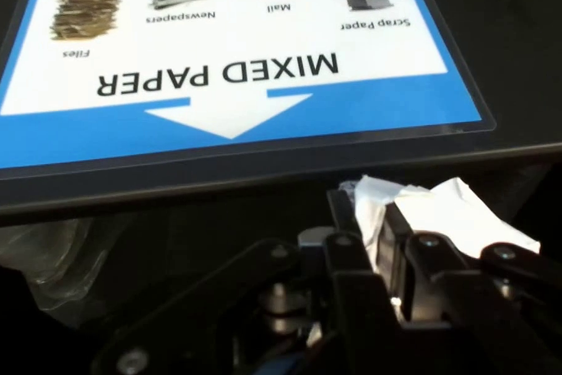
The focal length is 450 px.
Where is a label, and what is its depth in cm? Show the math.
Position in the image: (247, 38)
Edge pixels: (5, 60), (436, 24)
Size in the image = sqrt((436 - 5)**2 + (60 - 24)**2) = 433 px
Physical size ~ 27.7 cm
Depth = focal length * physical size / size in the image = 450 * 27.7 / 433 = 28.8 cm
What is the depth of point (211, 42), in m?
0.292
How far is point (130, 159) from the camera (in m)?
0.241
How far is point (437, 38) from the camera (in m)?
0.290
